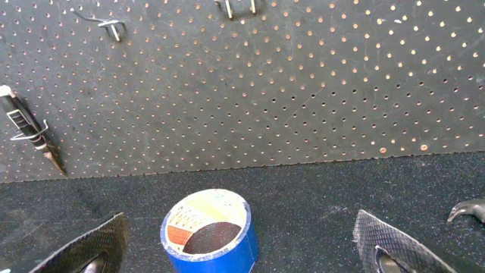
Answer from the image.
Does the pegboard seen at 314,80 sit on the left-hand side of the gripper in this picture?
nope
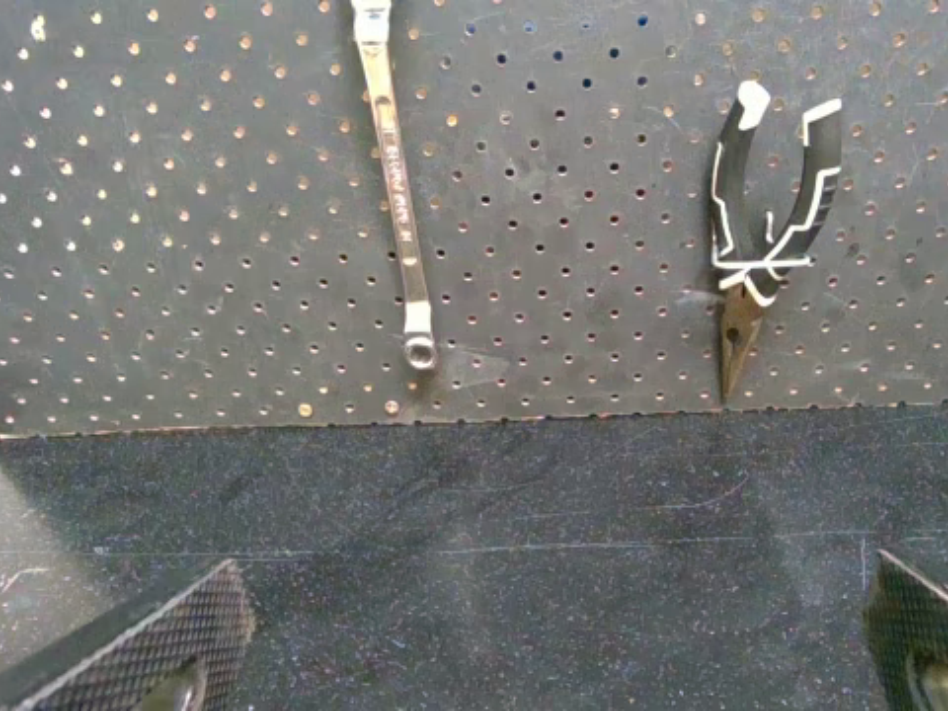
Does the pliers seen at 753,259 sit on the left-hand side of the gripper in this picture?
nope
